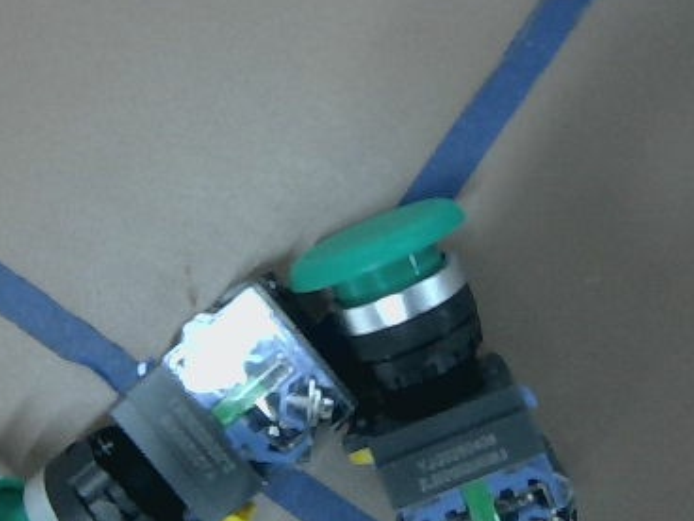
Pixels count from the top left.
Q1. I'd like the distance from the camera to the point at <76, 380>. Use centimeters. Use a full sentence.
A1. The depth of the point at <76, 380> is 20.6 centimeters.

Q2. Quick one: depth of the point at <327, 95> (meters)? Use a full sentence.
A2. The estimated depth of the point at <327, 95> from the camera is 0.197 meters.

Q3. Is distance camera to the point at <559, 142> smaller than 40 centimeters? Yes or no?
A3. yes

